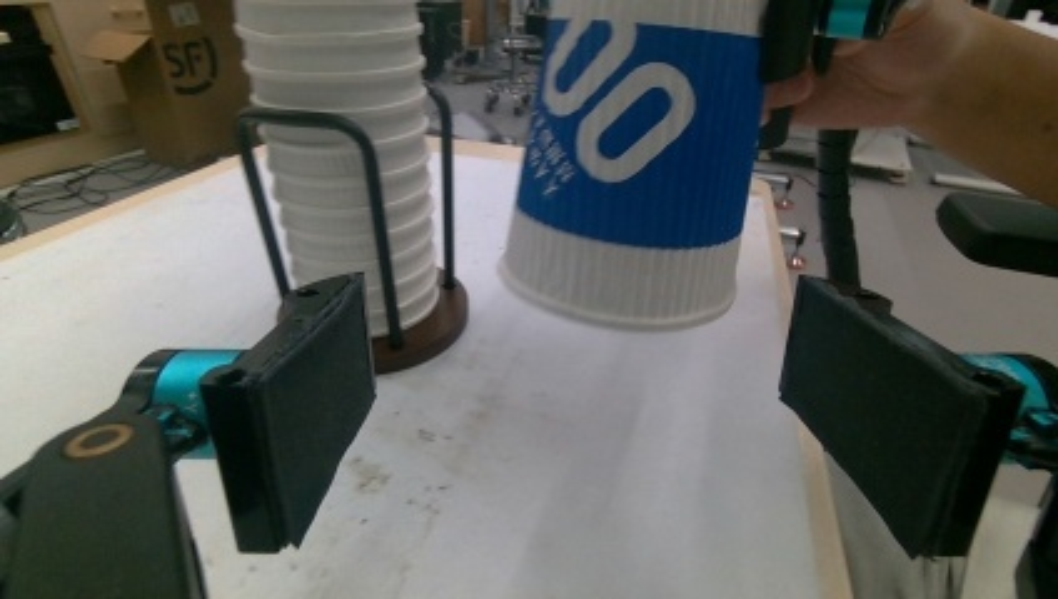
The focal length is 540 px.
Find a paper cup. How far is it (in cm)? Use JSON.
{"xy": [640, 148], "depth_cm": 12.9}
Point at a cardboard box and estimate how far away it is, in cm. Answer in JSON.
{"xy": [170, 43], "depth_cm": 209.0}
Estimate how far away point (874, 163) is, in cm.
256.0
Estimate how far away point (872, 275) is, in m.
1.70
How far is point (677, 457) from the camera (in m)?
0.24
